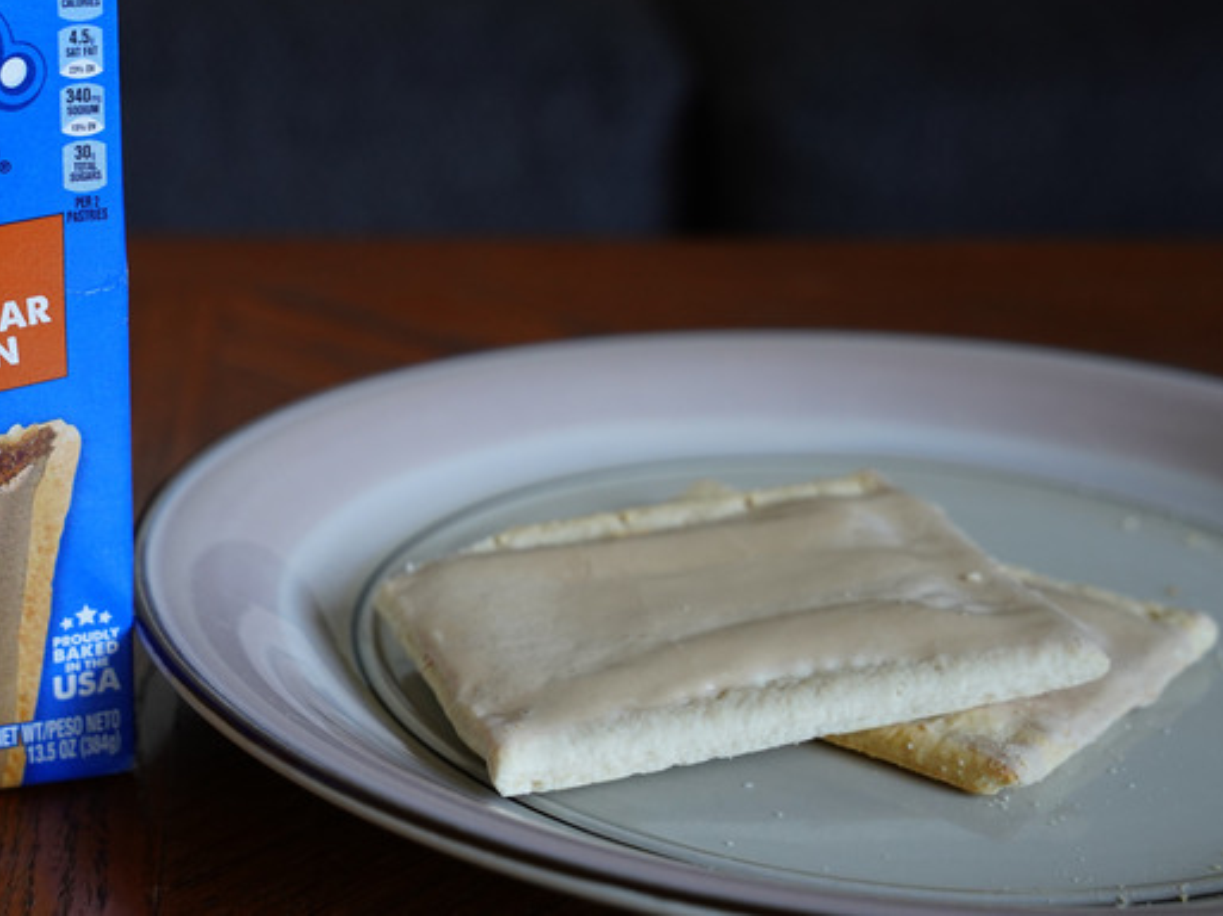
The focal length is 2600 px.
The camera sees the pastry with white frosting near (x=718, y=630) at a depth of 40 centimetres.
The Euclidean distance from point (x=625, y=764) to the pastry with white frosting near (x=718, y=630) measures 3 centimetres.
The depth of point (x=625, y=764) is 38 centimetres.
